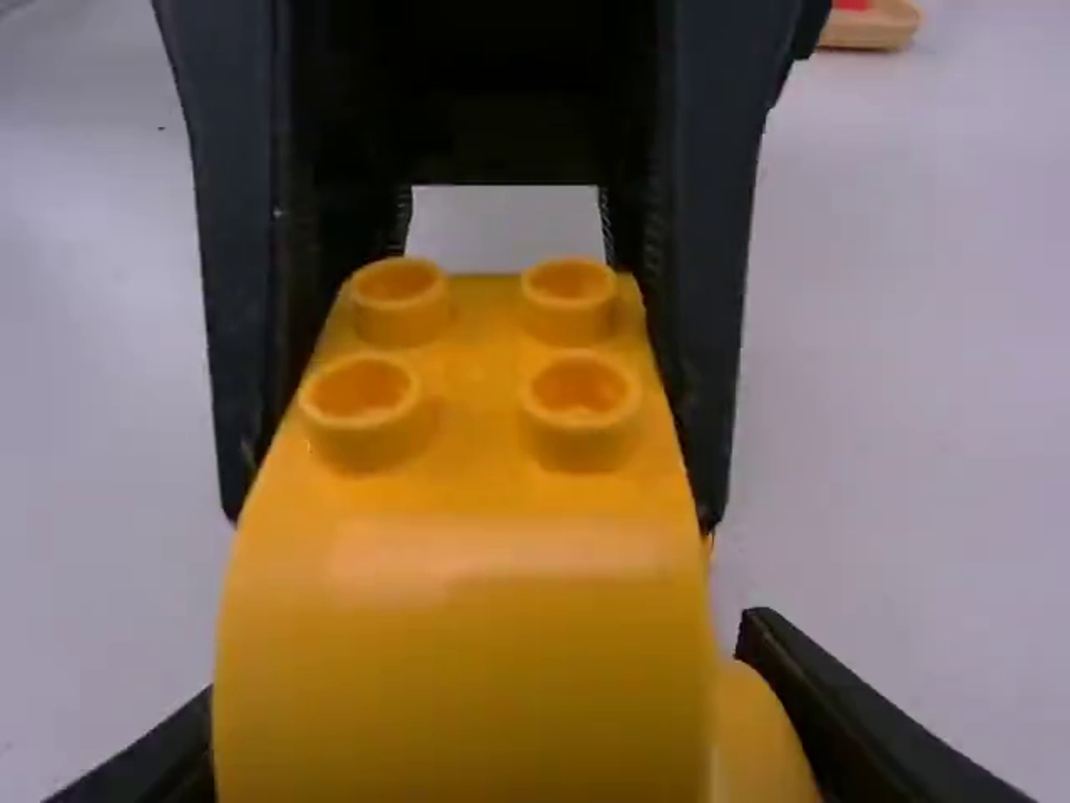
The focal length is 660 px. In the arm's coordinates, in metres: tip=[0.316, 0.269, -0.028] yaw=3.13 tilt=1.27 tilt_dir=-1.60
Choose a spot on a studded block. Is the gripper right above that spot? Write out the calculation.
Studded block: at (468, 653)
Where the gripper would land: (541, 649)
Gap right in the picture ≈ -0.008 m
Gap up in the picture ≈ -0.025 m
Picture right, in the arm's axes = (cos(yaw), sin(yaw)) = (cos(3.13), sin(3.13)) = (-1.000, 0.012)
Picture up, in the arm's axes = (-sin(yaw), cos(yaw)) = (-0.012, -1.000)
Move = gap right × picture right + gap up × picture up = -0.008 × (-1.000, 0.012) + (-0.025) × (-0.012, -1.000) = (0.008, 0.025) m
Goal = tip + move = (0.316, 0.269) + (0.008, 0.025) = (0.324, 0.294) m
Length of the move = √(0.008² + 0.025²) = 0.026 m
Lined up (within 0.02 m)? 0.026 ≥ 0.02, so no
